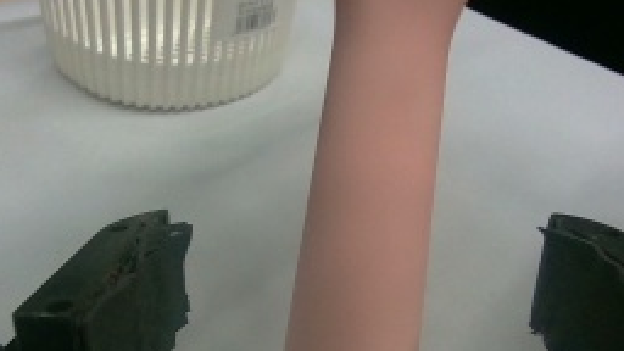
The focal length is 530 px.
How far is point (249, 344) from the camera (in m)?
0.201
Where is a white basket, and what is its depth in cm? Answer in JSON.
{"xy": [169, 6], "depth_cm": 25.7}
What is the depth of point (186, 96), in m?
0.298
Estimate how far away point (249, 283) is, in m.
0.223
